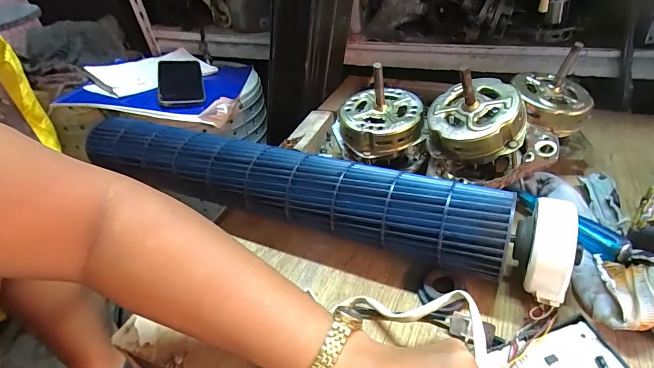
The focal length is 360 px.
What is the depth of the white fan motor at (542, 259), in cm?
33.1
